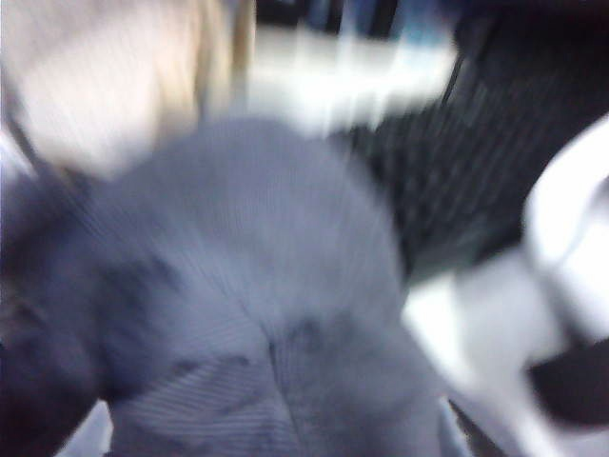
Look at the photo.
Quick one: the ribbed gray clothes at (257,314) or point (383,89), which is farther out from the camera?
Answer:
point (383,89)
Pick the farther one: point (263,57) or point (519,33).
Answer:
point (519,33)
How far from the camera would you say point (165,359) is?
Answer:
12.2 cm
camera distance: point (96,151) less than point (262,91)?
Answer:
yes
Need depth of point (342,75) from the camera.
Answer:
36.2 cm
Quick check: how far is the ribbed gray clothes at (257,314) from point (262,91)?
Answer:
25.0 cm
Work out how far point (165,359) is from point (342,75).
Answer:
29.9 cm
